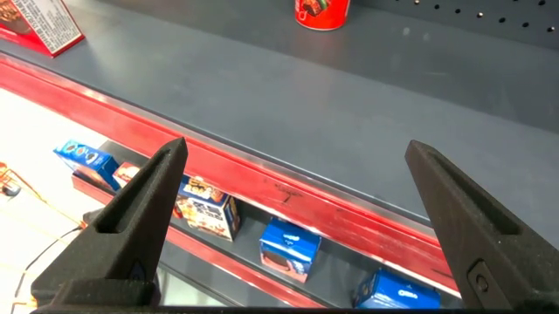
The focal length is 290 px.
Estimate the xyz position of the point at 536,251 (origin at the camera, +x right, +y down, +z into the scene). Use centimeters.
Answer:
(6.6, 2.5, 7.0)

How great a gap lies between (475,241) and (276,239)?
0.418m

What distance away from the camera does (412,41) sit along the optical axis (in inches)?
15.73

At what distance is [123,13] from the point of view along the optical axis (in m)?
0.411

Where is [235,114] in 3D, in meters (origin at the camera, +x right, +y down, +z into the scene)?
(-0.043, -0.043, 0.302)

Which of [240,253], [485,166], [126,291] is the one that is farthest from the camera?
[240,253]

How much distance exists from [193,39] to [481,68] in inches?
15.26

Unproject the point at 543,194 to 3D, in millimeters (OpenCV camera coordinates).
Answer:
(261, 39, 270)

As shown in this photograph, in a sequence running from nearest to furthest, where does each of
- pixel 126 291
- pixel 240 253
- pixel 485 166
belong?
pixel 126 291 → pixel 485 166 → pixel 240 253

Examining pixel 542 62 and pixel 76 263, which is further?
pixel 542 62

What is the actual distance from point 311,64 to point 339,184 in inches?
6.67

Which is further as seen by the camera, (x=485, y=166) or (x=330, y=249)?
(x=330, y=249)

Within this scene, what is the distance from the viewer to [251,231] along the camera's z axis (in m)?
0.611

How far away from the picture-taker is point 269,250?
0.497m

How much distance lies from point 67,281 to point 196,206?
1.573ft

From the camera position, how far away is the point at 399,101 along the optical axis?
0.329 metres

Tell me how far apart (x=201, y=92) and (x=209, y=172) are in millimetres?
90

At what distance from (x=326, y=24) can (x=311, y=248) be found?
0.346 m

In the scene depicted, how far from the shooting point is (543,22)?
365 millimetres

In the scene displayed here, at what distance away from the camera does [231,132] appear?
288mm

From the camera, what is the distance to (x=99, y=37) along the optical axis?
1.215 ft

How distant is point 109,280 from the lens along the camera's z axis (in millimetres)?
62

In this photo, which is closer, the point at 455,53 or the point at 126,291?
the point at 126,291
